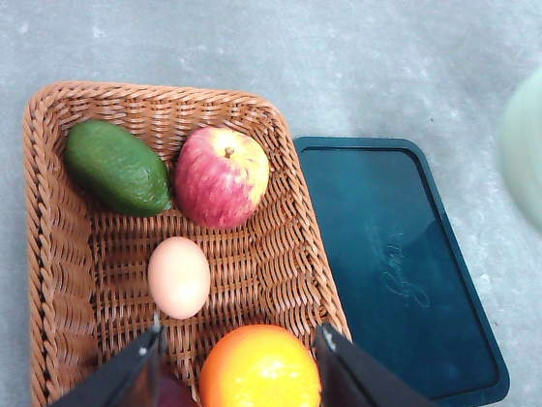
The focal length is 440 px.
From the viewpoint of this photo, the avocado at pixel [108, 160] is 300 millimetres away.
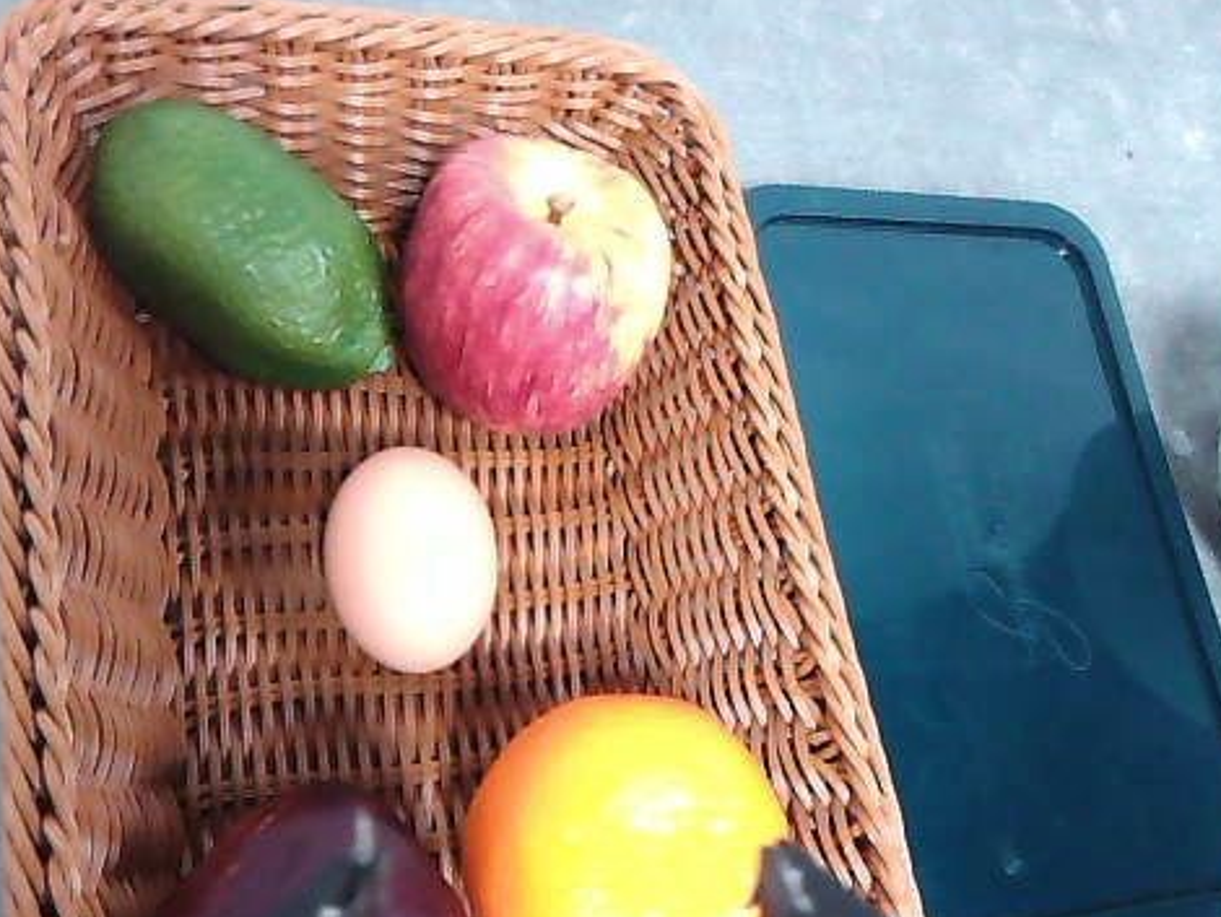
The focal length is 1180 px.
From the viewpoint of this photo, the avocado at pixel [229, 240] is 284 millimetres away.
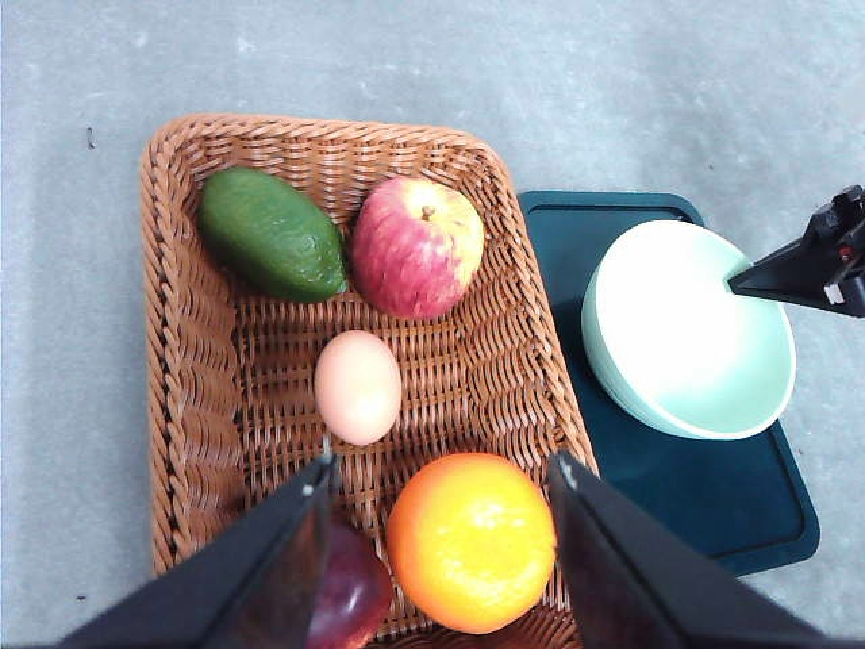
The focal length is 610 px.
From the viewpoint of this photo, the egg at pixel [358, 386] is 297 millimetres away.
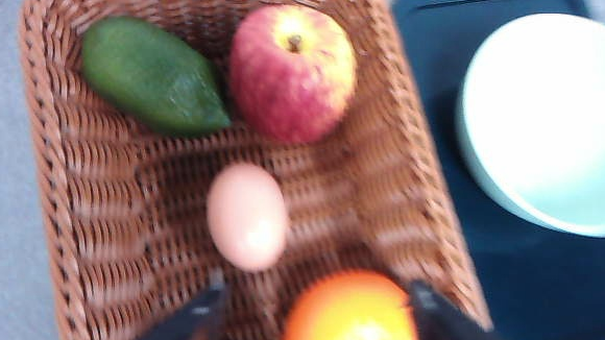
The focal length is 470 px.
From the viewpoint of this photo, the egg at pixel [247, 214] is 249 millimetres away.
